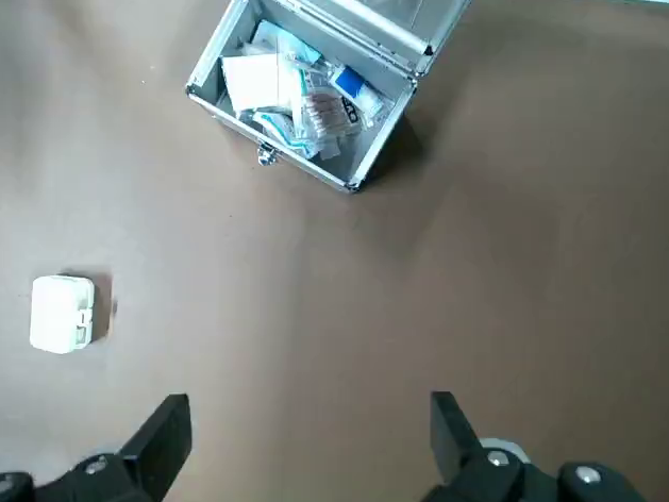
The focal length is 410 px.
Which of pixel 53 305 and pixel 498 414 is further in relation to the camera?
pixel 498 414

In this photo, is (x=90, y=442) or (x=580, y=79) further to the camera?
(x=90, y=442)

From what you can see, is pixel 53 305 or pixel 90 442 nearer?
pixel 53 305

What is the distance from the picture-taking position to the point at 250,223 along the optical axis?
0.634 m

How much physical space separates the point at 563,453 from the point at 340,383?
0.378m

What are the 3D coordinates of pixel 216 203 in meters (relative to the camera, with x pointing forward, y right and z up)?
(0.632, -0.181, 0.073)

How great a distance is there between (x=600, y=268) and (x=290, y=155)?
506 millimetres

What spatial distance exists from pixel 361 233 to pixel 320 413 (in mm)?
293

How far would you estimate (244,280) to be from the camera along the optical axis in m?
0.640

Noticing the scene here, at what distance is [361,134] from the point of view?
0.618 metres

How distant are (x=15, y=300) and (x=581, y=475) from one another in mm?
786

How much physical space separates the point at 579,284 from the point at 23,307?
2.861 ft

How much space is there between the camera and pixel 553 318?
2.106 feet

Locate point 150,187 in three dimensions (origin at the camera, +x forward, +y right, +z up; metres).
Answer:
(0.631, -0.282, 0.097)

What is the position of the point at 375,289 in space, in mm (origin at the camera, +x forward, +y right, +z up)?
(640, 64, -60)

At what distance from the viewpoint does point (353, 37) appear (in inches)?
19.94

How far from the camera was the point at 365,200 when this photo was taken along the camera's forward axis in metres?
0.631

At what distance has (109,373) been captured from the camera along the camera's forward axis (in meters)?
0.652

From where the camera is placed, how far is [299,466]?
66.0cm

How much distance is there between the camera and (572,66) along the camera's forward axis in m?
0.616

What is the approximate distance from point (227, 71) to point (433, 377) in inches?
21.09
